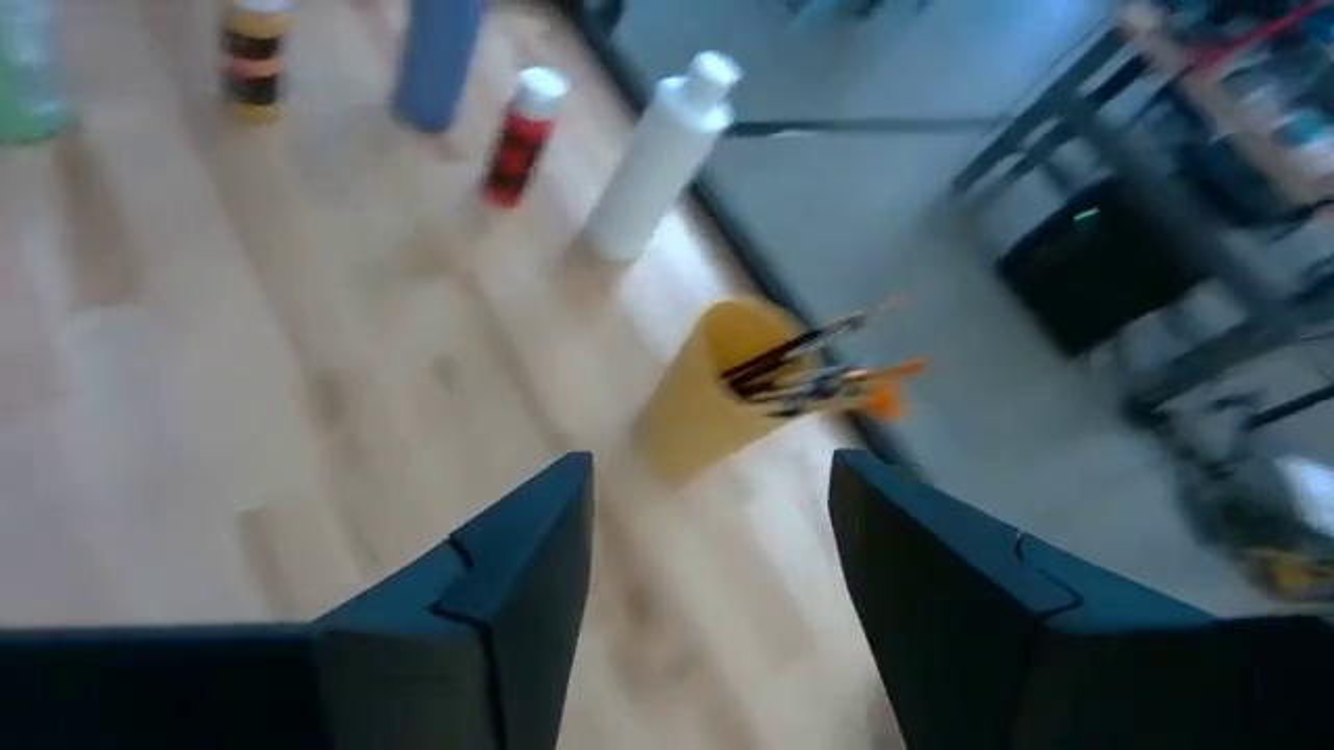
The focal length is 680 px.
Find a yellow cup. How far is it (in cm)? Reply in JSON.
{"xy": [697, 423], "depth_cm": 38.1}
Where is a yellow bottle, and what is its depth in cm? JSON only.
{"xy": [265, 34], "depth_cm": 39.4}
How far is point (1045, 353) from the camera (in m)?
2.479
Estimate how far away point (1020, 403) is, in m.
2.229
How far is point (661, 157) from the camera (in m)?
0.443
